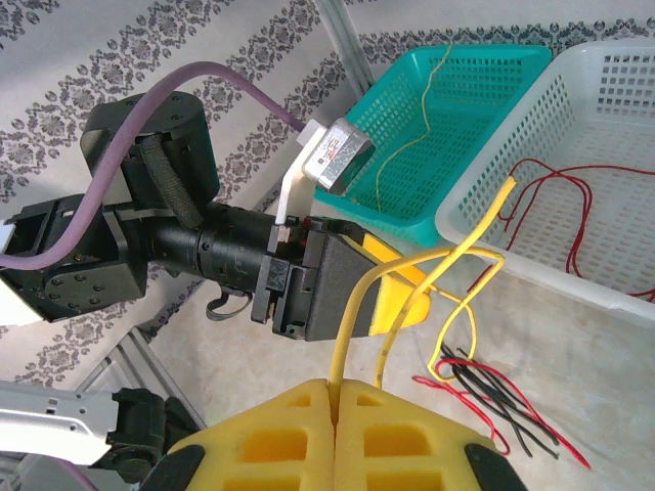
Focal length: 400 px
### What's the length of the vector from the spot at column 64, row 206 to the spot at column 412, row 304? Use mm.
245

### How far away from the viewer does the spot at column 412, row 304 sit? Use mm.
198

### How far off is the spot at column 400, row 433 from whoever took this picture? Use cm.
7.1

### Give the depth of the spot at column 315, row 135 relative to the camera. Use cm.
24.6

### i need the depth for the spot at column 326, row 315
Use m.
0.215

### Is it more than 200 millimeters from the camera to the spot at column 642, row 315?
Yes

